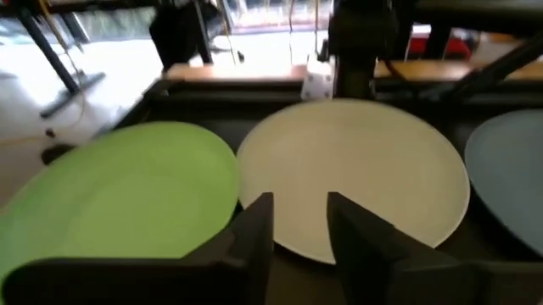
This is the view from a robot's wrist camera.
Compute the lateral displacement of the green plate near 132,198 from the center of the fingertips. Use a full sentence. The left-right offset of the green plate near 132,198 with respect to the end effector is 177 millimetres to the left.
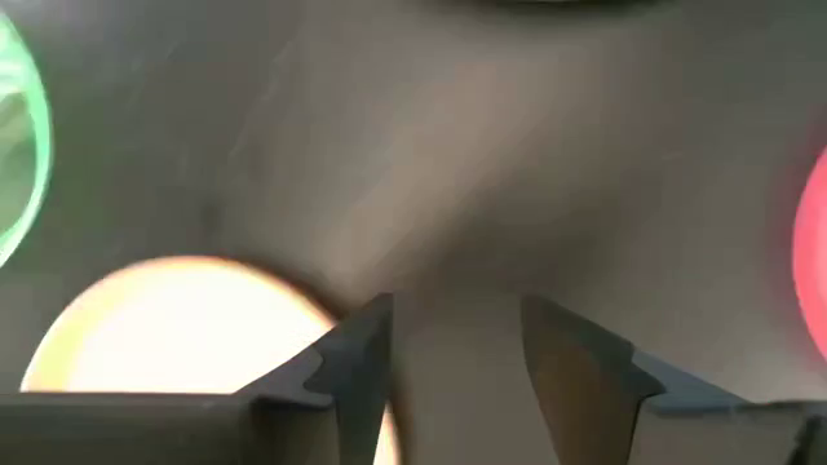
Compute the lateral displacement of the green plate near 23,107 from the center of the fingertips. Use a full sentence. The left-right offset of the green plate near 23,107 with respect to the end effector is 202 millimetres to the left.
